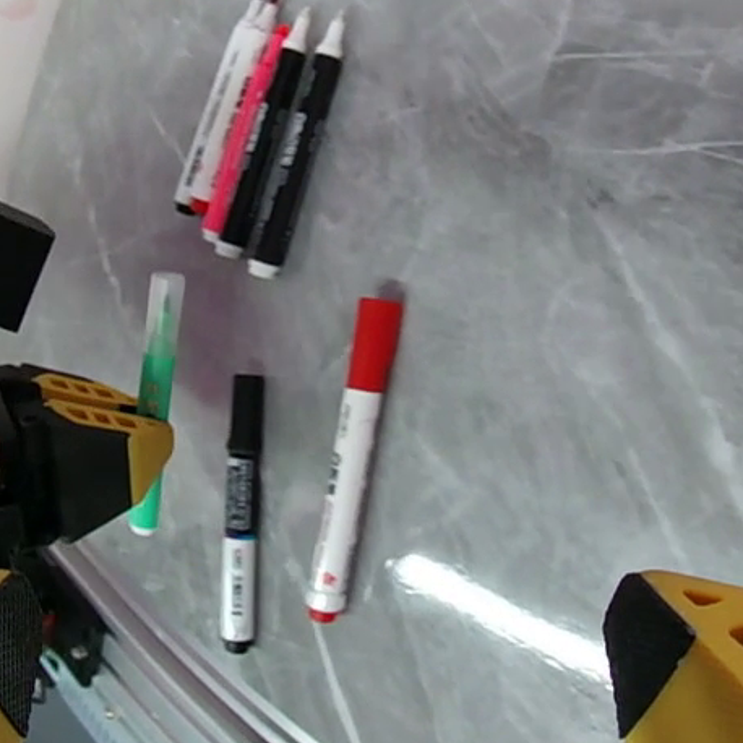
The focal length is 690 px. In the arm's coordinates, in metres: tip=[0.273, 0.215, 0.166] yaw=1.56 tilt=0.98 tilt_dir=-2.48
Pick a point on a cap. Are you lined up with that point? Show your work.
Cap: at (375, 336)
Going straight down, the gripper lands at: (647, 504)
Error right in the image ≈ -0.107 m
Error up in the image ≈ 0.069 m
Image right, in the arm's axes = (cos(yaw), sin(yaw)) = (cos(1.56), sin(1.56)) = (0.011, 1.000)
Image up, in the arm's axes = (-sin(yaw), cos(yaw)) = (-1.000, 0.011)
Move = error right × image right + error up × image up = -0.107 × (0.011, 1.000) + 0.069 × (-1.000, 0.011) = (-0.070, -0.106) m
New position = tip + move = (0.273, 0.215) + (-0.070, -0.106) = (0.203, 0.109) m
Distance to move = √((-0.070)² + (-0.106)²) = 0.127 m
Lined up (within 0.02 m)? 0.127 ≥ 0.02, so no
